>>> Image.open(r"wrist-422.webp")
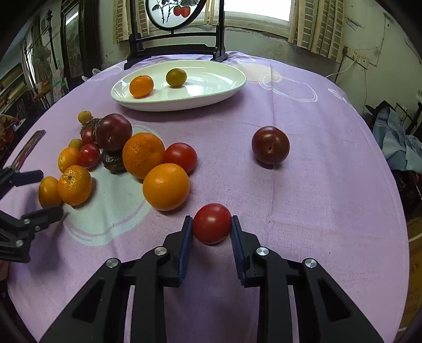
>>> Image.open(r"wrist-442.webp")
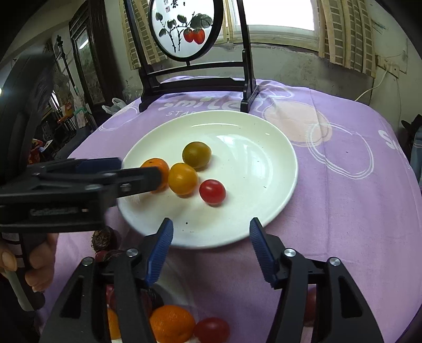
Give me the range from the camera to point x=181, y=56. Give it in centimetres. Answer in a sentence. Point x=181, y=56 is at a depth of 35.7cm.
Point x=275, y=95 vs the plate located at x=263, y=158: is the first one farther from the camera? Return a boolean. True
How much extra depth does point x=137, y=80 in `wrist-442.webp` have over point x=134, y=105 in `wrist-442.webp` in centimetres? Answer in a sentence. Behind point x=134, y=105 in `wrist-442.webp`, at a greater camera distance, sits point x=137, y=80 in `wrist-442.webp`, by 68.7cm.
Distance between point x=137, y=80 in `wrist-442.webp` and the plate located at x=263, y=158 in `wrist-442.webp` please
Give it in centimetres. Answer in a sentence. The real-world distance between point x=137, y=80 in `wrist-442.webp` and the plate located at x=263, y=158 in `wrist-442.webp` is approximately 150.3cm.
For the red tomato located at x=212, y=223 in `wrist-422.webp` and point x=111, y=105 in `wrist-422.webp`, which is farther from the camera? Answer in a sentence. Between the red tomato located at x=212, y=223 in `wrist-422.webp` and point x=111, y=105 in `wrist-422.webp`, the greater distance from the camera belongs to point x=111, y=105 in `wrist-422.webp`.
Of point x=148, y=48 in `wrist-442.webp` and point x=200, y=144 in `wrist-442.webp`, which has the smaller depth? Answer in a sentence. Of point x=148, y=48 in `wrist-442.webp` and point x=200, y=144 in `wrist-442.webp`, the camera is closer to point x=200, y=144 in `wrist-442.webp`.
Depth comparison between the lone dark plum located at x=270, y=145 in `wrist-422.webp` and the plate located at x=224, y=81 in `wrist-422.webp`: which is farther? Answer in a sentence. Comparing the plate located at x=224, y=81 in `wrist-422.webp` and the lone dark plum located at x=270, y=145 in `wrist-422.webp`, the more distant object is the plate.
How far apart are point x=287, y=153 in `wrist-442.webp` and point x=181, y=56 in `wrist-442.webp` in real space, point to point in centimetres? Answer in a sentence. The distance of point x=287, y=153 in `wrist-442.webp` from point x=181, y=56 in `wrist-442.webp` is about 39.5cm.
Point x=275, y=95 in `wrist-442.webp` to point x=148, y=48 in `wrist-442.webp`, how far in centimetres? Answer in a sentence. Between point x=275, y=95 in `wrist-442.webp` and point x=148, y=48 in `wrist-442.webp`, the distance is 103.5cm.
